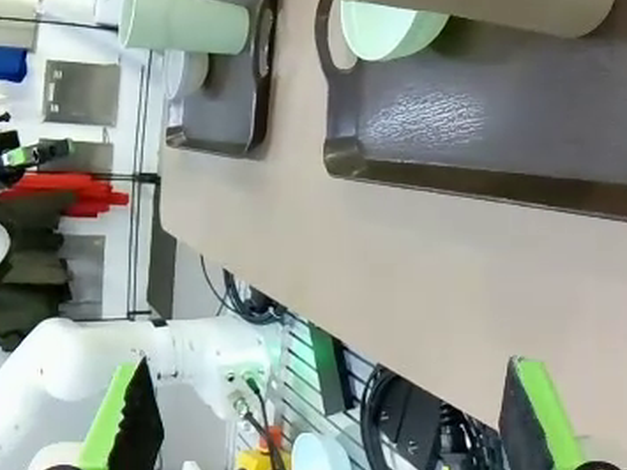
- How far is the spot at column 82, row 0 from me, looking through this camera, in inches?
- Maybe 154.8 inches.
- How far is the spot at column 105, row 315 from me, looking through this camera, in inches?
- Maybe 175.2 inches.
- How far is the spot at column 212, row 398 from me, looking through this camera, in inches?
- Maybe 41.7 inches.
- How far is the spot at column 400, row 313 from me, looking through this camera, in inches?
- Maybe 20.8 inches.
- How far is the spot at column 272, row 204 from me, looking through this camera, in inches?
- Maybe 29.3 inches.
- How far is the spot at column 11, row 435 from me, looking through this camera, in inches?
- Maybe 36.5 inches.
